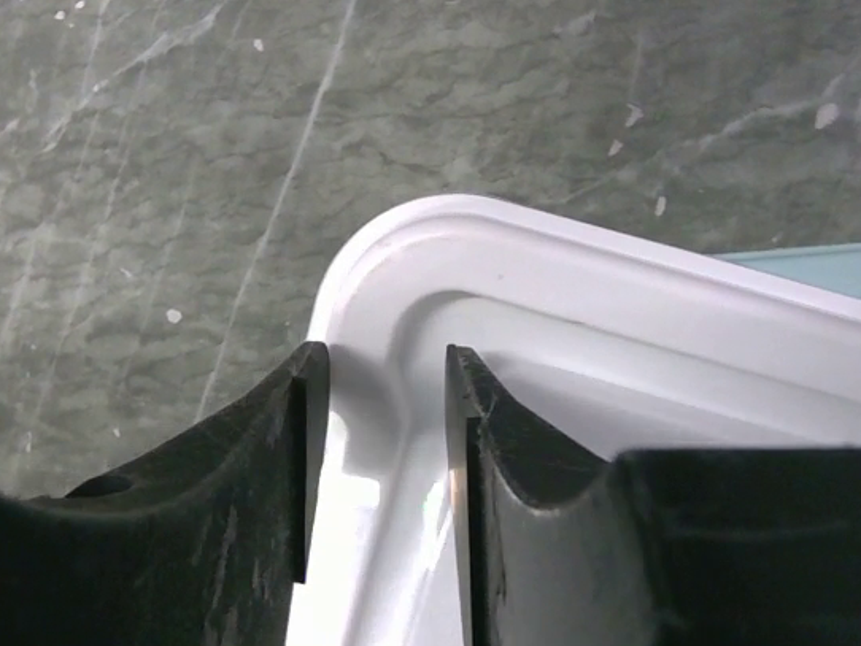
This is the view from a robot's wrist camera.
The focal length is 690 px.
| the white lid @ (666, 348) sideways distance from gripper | right: 6.0 cm |
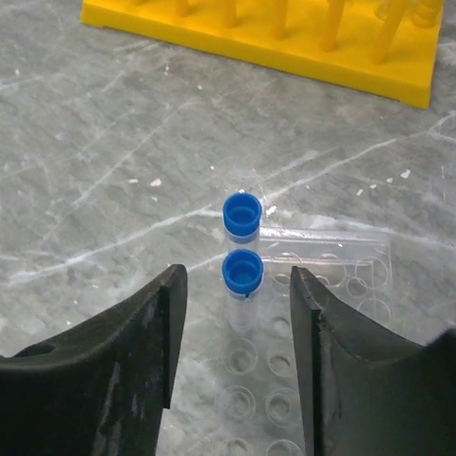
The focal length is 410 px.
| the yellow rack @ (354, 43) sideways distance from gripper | right: 6.8 cm |
